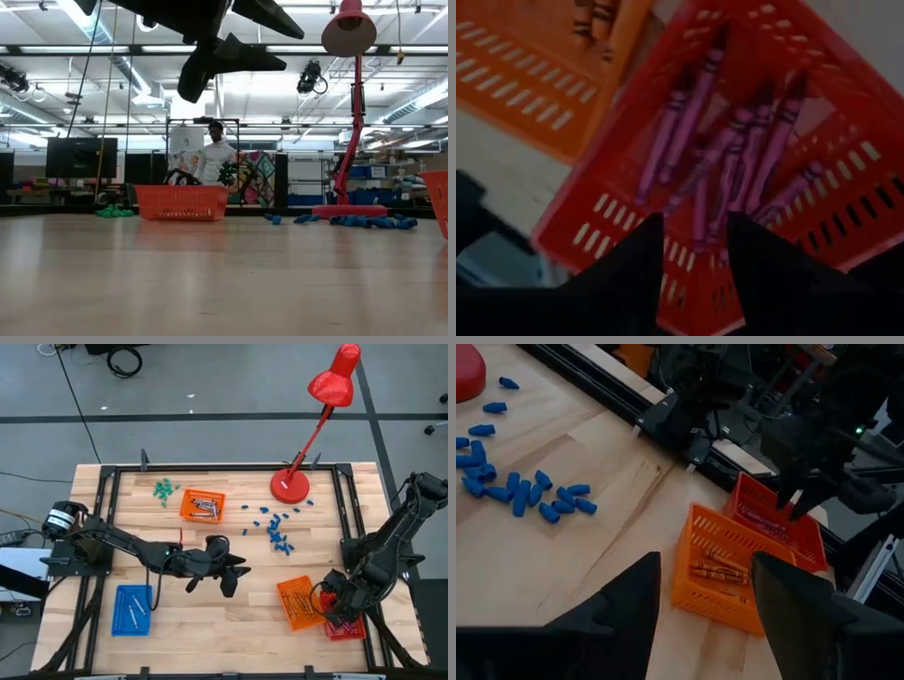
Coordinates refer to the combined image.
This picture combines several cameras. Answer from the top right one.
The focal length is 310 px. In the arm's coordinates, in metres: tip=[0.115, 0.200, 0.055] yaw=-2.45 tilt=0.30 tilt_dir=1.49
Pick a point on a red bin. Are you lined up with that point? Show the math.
Red bin: at (890, 177)
Where the gripper would land: (714, 137)
Gap right in the image: about 0.078 m
Gap up in the image: about 0.002 m
Image right, in the arm's axes = (cos(yaw), sin(yaw)) = (cos(-2.45), sin(-2.45)) = (-0.770, -0.638)
Image up, in the arm's axes = (-sin(yaw), cos(yaw)) = (0.638, -0.770)
Move = gap right * image right + gap up * image up = 0.078 * (-0.770, -0.638) + 0.002 * (0.638, -0.770) = (-0.059, -0.051) m
Target = tip + move = (0.115, 0.200) + (-0.059, -0.051) = (0.056, 0.149) m
Length of the move = sqrt((-0.059)^2 + (-0.051)^2) = 0.078 m
Lined up (within 0.02 m)? 0.078 >= 0.02, so no
